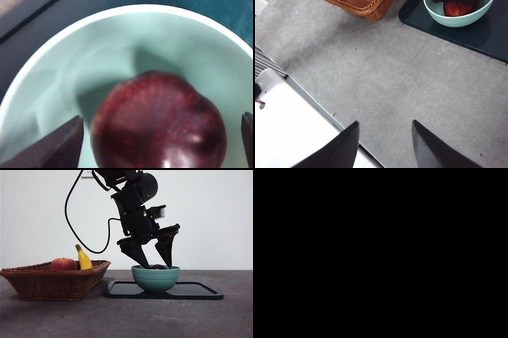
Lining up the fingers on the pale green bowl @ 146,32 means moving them 1.0cm to the left and 2.5cm up.
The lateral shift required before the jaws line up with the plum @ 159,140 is 0.3cm to the left.
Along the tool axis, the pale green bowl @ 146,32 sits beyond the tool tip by 4.1cm.
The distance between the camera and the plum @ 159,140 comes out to 11.8cm.
